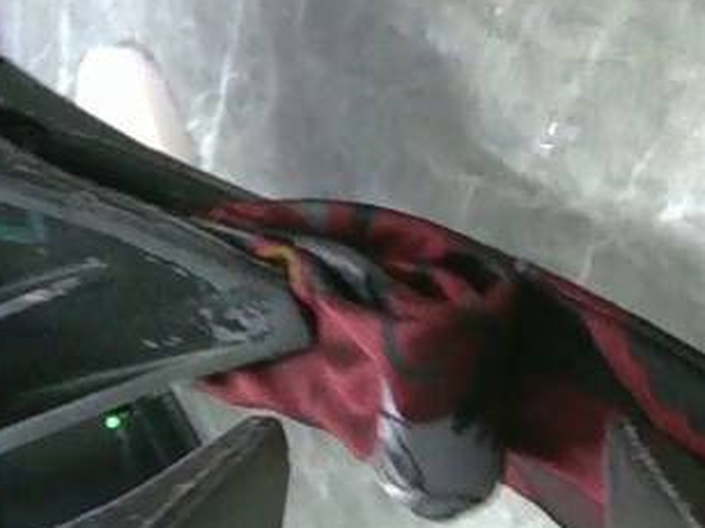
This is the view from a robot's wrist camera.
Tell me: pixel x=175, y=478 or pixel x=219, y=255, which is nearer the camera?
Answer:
Pixel x=175, y=478.
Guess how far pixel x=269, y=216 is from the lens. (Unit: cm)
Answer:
18cm.
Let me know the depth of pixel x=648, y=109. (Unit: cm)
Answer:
14cm.
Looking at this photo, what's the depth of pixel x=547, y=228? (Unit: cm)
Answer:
17cm.
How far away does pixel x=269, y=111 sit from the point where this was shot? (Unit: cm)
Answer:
26cm.
